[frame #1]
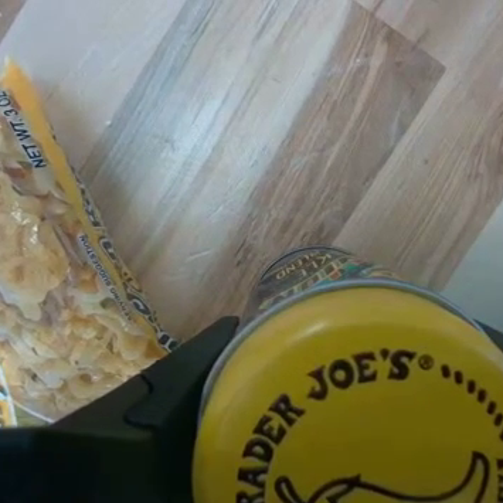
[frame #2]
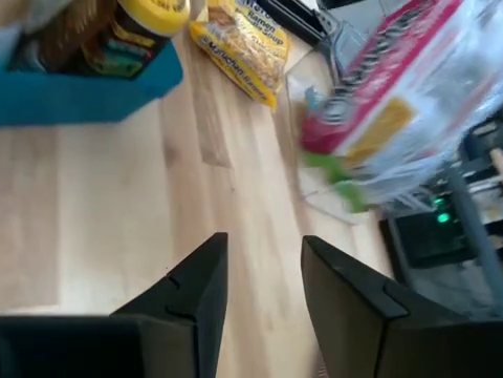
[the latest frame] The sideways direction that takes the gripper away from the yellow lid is right.
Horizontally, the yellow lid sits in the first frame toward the right.
